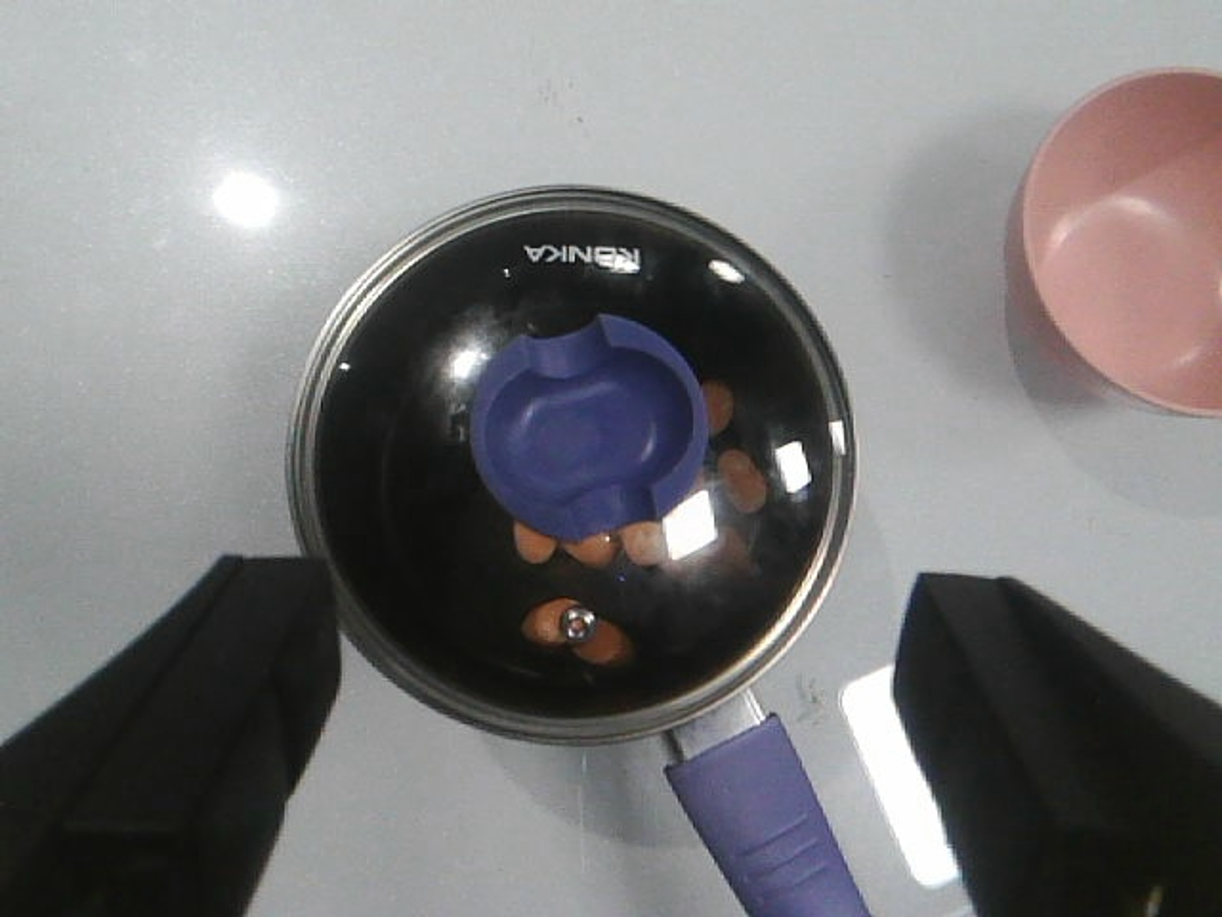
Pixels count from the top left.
Judging by the image, how wide do you think the knob is? [m]
Roughly 0.06 m
Tell me the distance from the camera to the knob. [m]
Roughly 0.25 m
